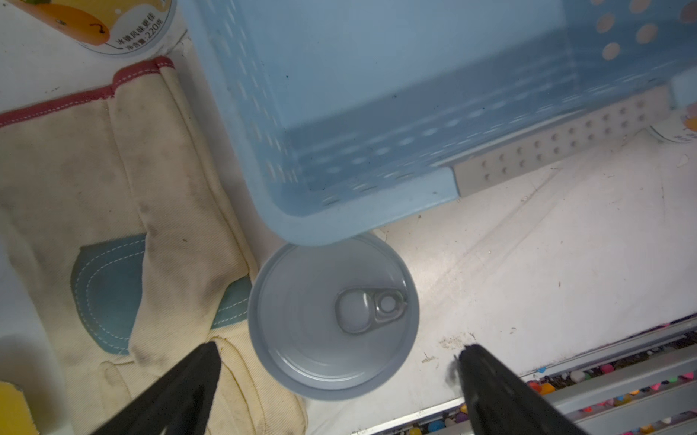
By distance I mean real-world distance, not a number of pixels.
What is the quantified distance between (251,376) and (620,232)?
0.273 m

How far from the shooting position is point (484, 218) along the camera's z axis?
0.176 metres

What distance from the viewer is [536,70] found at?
167mm

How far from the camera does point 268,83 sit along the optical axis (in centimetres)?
15.3

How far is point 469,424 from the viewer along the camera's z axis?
19.8 centimetres

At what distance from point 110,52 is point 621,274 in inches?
14.46

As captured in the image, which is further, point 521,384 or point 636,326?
point 636,326

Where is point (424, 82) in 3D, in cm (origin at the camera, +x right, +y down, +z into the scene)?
(4.8, -8.1, 16.2)

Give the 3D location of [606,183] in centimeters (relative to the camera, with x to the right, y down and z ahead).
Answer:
(18.1, -2.2, 18.0)

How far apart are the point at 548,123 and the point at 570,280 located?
149 millimetres

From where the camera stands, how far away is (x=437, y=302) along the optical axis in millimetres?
179

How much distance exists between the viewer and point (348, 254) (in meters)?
0.109

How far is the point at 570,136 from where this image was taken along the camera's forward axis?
8.7 cm

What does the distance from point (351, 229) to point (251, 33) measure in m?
0.139

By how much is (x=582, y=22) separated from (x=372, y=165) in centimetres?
15.5

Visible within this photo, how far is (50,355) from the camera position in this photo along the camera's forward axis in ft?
0.515

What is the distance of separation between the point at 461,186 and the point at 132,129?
0.173m

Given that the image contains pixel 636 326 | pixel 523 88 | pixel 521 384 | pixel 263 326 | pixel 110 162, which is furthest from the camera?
pixel 636 326

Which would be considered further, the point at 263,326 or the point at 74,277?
the point at 74,277

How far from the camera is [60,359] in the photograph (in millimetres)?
154

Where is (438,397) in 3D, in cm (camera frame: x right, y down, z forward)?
(6.6, 12.4, 18.7)

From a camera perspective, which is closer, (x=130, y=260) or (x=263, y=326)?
(x=263, y=326)

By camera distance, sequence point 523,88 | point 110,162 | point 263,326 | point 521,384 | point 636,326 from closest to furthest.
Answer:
point 521,384
point 263,326
point 110,162
point 523,88
point 636,326
